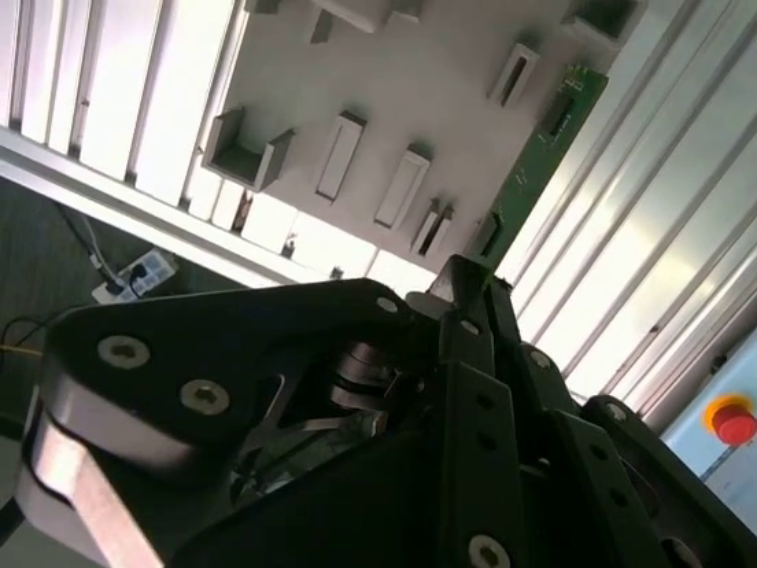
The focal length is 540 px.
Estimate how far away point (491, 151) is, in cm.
35.7
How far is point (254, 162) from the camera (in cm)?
35.4
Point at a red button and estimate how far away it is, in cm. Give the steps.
Pixel: (735, 426)
Edges: (718, 409), (749, 440)
Size in the image = √((749 − 718)² + (440 − 409)²) = 44 px
True size ≈ 3.1 cm
Depth = focal length × true size / size in the image = 540 × 3.1 / 44 = 38.0 cm
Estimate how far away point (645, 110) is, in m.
0.348
